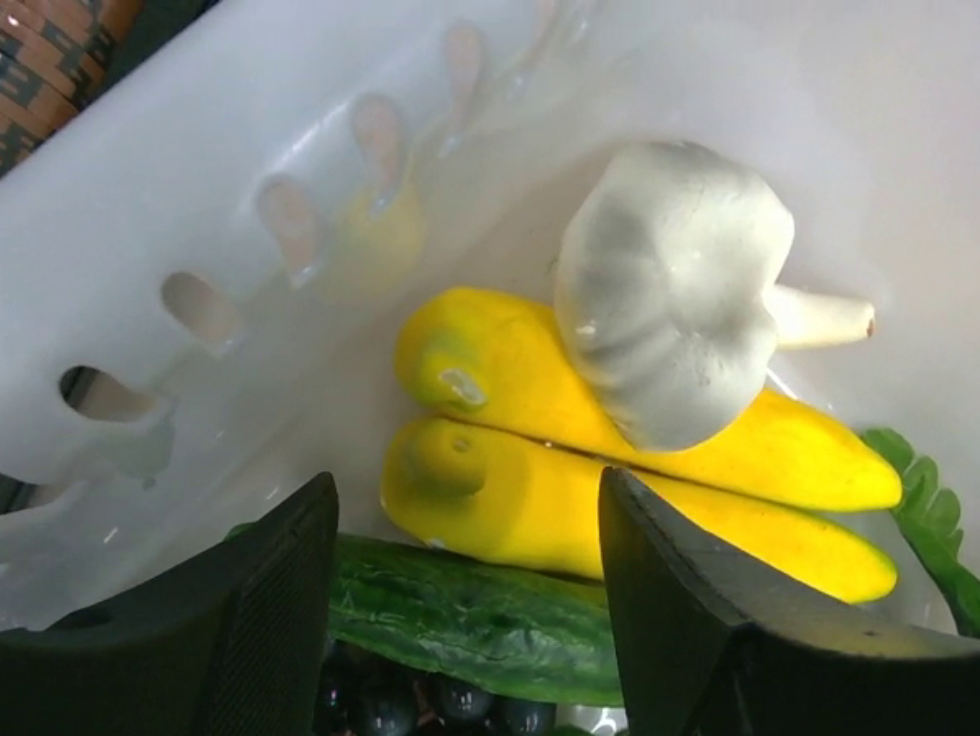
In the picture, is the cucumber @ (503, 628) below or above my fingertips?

Below.

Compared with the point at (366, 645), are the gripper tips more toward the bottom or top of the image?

Top.

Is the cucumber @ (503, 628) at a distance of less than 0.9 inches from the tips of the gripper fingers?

No.

